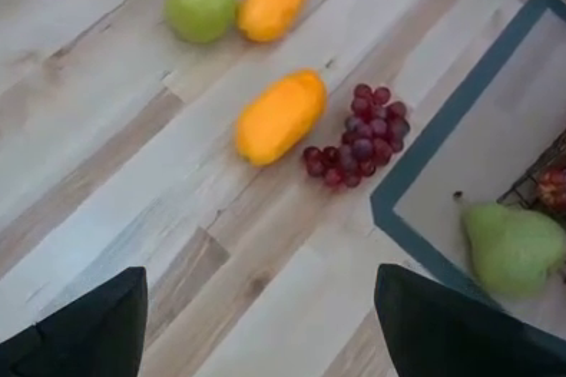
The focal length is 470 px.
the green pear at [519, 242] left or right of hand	right
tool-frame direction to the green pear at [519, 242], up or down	down
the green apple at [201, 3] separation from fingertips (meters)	0.388
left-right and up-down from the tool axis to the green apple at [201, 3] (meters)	0.028 left, 0.087 up
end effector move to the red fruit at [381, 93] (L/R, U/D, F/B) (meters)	0.151 right, 0.004 up, 0.378 forward
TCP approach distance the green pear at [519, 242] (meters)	0.270
